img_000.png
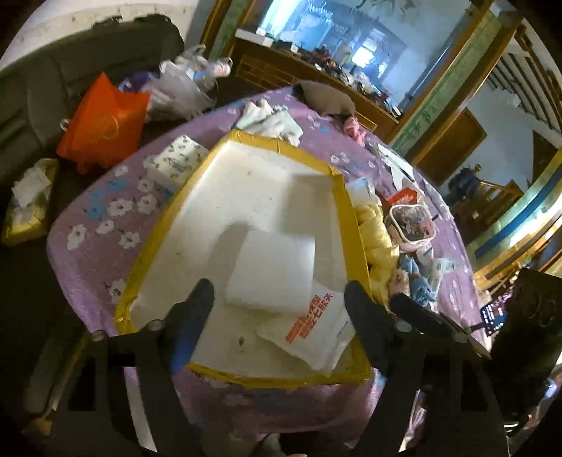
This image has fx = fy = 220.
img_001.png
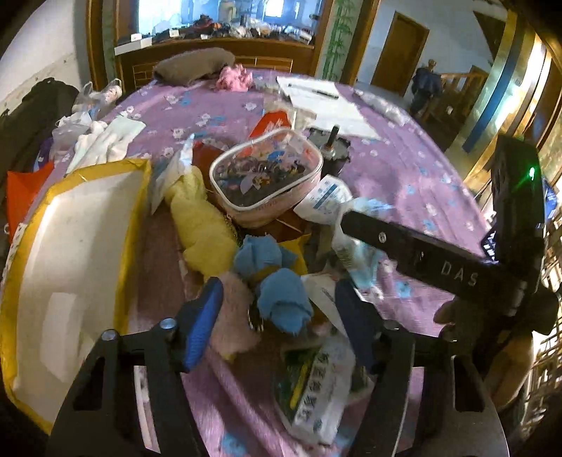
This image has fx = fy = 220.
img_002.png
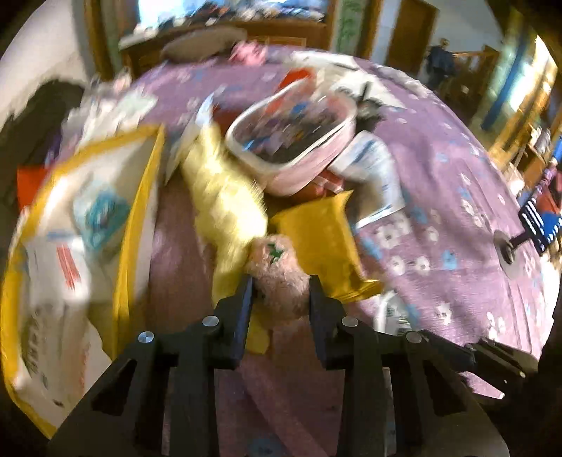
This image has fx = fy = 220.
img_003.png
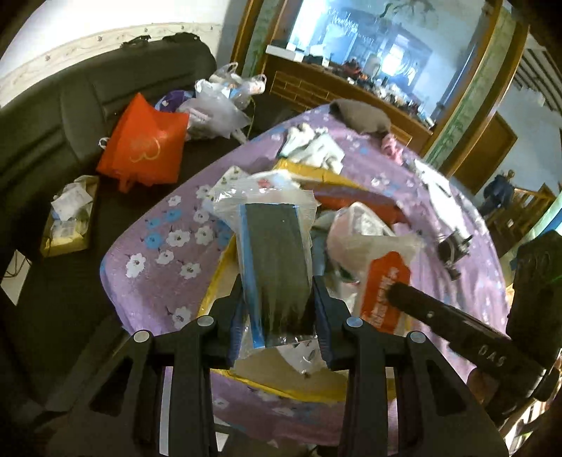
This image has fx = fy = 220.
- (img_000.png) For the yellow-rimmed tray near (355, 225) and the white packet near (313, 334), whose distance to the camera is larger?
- The yellow-rimmed tray.
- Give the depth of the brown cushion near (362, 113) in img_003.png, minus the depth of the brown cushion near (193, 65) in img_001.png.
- 6.3 inches.
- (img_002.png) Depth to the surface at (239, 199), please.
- 5.4 inches.
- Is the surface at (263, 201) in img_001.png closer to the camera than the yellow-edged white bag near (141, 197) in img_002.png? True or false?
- False.
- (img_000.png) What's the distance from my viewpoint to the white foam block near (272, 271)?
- 7.2 inches.
